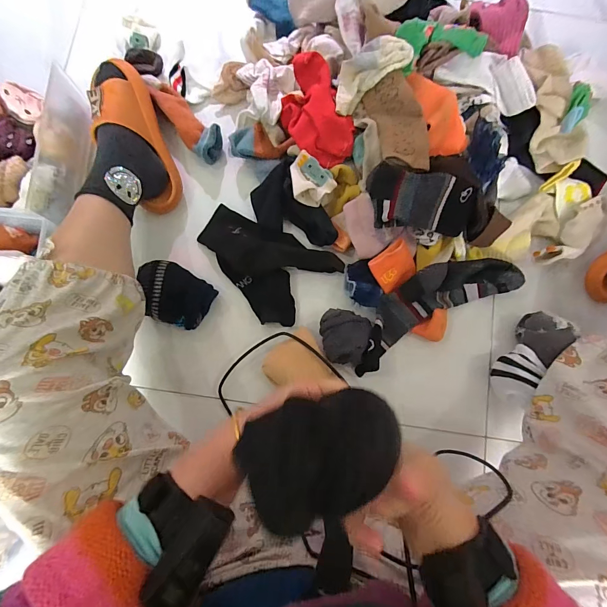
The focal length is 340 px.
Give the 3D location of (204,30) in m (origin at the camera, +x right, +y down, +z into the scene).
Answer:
(-0.182, -0.500, 0.615)

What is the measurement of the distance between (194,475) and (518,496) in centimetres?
35.3

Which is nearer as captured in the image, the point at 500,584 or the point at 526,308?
the point at 500,584

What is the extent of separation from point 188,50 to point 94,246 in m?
0.406

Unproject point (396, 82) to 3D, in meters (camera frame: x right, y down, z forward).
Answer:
(0.134, -0.321, 0.487)

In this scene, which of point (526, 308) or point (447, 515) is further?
point (526, 308)

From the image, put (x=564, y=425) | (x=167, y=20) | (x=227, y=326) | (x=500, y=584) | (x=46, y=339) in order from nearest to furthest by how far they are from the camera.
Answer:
(x=500, y=584), (x=46, y=339), (x=564, y=425), (x=227, y=326), (x=167, y=20)

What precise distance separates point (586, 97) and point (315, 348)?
547 mm

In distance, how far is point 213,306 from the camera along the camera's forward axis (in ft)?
1.799

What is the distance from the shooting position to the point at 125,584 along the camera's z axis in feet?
0.756

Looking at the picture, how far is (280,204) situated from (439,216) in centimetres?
24.4

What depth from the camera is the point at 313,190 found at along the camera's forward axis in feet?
1.698

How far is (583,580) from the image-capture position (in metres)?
0.308

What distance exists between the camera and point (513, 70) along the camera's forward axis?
0.502m

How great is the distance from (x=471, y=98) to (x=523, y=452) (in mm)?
531

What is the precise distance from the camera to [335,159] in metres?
0.519

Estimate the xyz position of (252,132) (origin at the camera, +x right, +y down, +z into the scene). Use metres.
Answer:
(-0.084, -0.285, 0.560)

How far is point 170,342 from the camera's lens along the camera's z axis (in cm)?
54.2

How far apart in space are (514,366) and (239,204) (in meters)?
0.501

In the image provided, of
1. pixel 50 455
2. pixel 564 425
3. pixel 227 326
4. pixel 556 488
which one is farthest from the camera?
pixel 227 326

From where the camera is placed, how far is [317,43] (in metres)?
0.576

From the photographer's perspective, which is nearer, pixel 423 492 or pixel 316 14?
pixel 423 492

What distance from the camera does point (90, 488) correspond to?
0.308 meters
